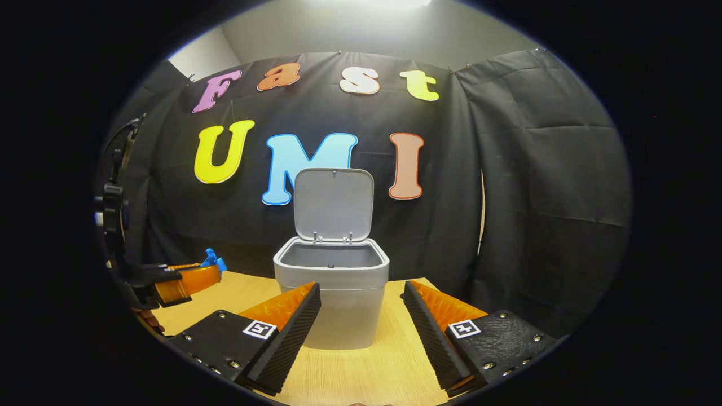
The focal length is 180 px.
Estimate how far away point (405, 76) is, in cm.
64.0
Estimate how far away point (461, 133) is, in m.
0.68
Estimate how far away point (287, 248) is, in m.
0.34
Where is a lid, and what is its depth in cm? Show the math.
Pixel: (331, 189)
Edge pixels: (293, 203), (372, 206)
Size in the image = √((372 - 293)² + (206 - 203)²) = 79 px
Physical size ≈ 19.3 cm
Depth = focal length · physical size / size in the image = 180 · 19.3 / 79 = 44.0 cm
